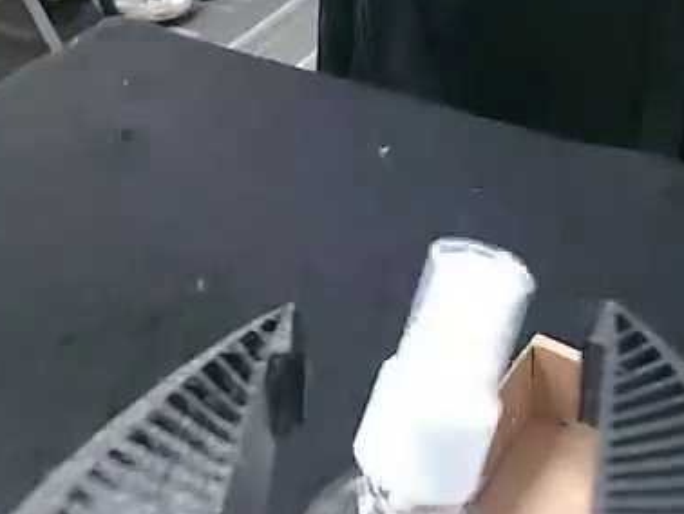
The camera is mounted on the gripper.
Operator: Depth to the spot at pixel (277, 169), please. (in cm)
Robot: Its depth is about 51.8 centimetres.
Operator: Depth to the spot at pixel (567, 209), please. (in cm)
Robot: Its depth is about 45.6 centimetres.
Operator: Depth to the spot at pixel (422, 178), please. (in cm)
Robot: Its depth is about 49.1 centimetres.
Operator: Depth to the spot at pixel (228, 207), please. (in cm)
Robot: Its depth is about 50.4 centimetres.
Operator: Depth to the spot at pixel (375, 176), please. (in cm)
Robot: Its depth is about 49.9 centimetres.
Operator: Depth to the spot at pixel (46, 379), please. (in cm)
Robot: Its depth is about 44.3 centimetres.
